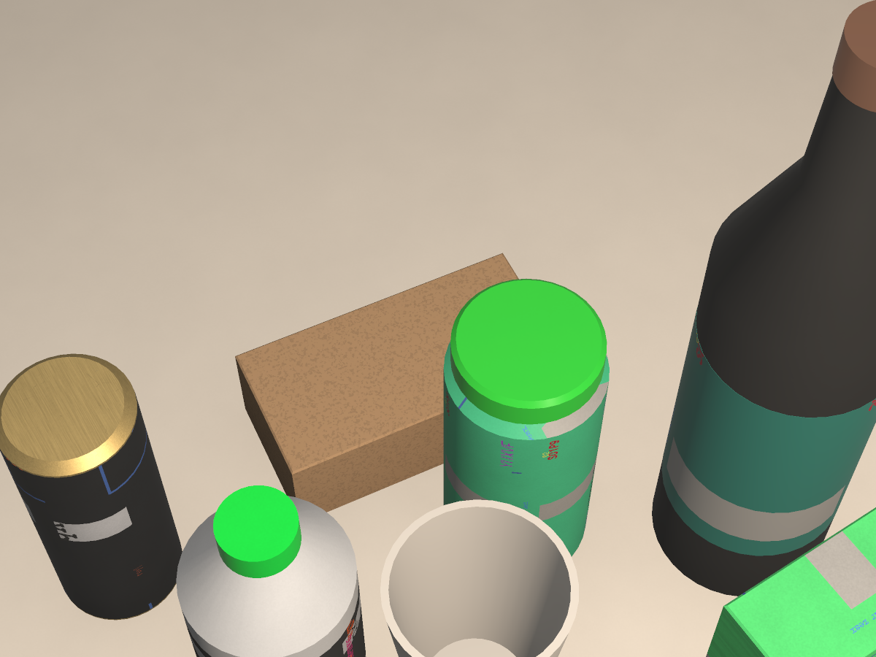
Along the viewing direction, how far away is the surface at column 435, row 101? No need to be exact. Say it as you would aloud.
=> Eighty-five centimetres
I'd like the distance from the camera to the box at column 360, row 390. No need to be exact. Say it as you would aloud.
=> Sixty-nine centimetres
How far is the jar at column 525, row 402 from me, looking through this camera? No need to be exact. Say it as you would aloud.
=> Fifty-seven centimetres
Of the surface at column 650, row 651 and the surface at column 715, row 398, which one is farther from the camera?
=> The surface at column 650, row 651
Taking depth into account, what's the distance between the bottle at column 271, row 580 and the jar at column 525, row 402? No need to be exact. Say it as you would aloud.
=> Eleven centimetres
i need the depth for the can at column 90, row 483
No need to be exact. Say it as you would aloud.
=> Fifty-eight centimetres
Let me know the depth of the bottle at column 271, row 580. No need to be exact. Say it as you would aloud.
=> Fifty-six centimetres
